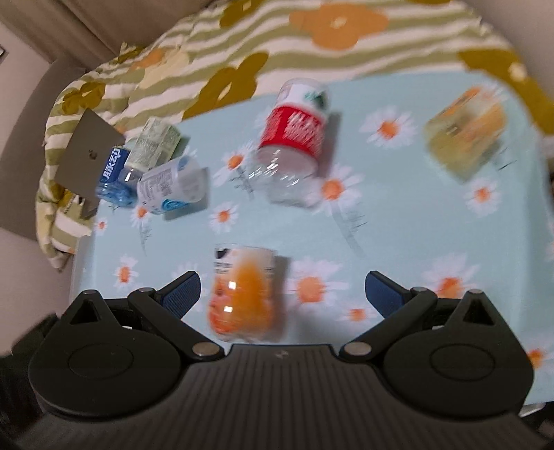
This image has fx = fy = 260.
**Question:** Given 0.1 m, is the red-label bottle located at column 294, row 138 nearer the camera than that?
**Answer:** No.

**Question:** From the camera's point of view, how much farther is point column 139, row 24 than point column 286, row 322? Tell me briefly.
**Answer:** Roughly 0.778 m farther from the camera.

**Question:** camera to the orange cup located at column 242, row 294 longer than camera to point column 476, row 70?
**Answer:** No.

